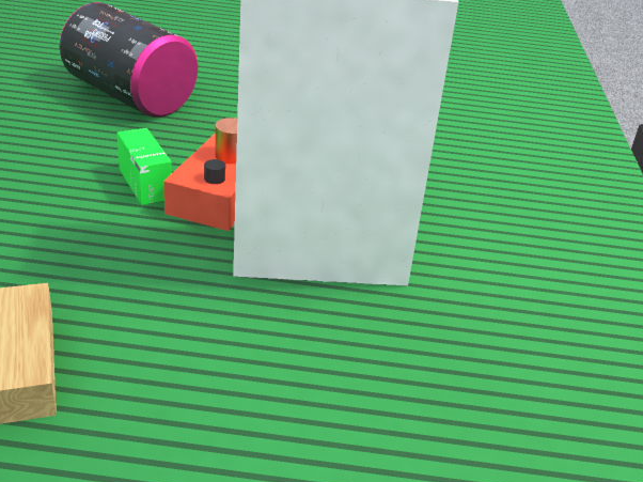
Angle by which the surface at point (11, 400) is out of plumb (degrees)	0
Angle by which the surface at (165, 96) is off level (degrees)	90
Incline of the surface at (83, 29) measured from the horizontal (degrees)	46
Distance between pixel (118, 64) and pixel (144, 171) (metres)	0.146
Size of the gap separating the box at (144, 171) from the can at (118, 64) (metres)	0.066
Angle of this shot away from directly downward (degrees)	56
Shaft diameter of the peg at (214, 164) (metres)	0.015
